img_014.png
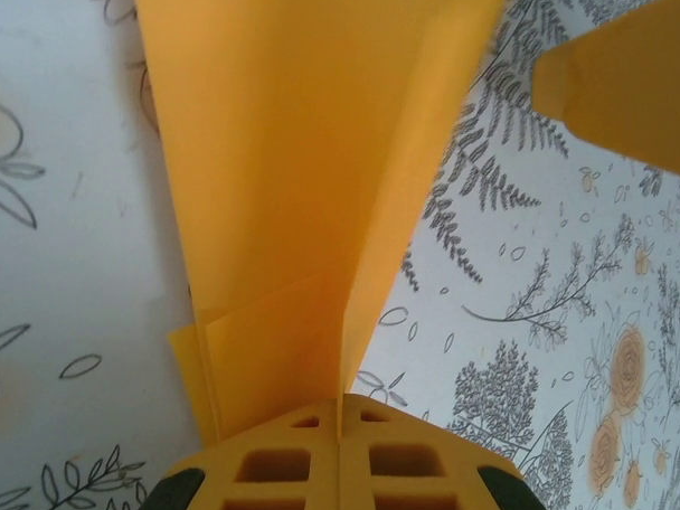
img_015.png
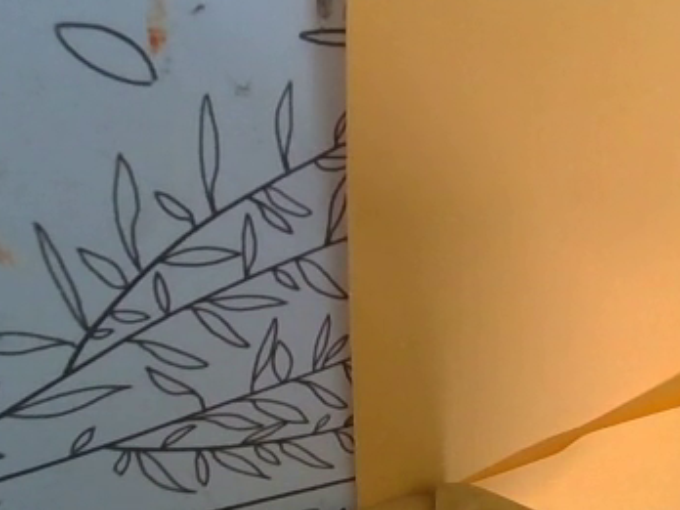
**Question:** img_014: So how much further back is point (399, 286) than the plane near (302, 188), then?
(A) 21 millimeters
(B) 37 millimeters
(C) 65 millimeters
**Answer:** A

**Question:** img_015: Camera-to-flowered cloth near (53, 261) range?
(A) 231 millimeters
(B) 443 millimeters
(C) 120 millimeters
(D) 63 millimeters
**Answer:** D

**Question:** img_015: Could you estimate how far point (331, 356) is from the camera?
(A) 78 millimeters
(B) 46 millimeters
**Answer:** A

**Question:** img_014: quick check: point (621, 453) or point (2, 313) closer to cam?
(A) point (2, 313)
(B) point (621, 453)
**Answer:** A

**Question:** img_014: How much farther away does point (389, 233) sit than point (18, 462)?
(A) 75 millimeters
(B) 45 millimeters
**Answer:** B

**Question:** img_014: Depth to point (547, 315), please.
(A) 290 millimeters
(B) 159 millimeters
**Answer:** B

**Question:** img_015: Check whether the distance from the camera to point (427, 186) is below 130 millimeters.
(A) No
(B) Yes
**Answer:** B

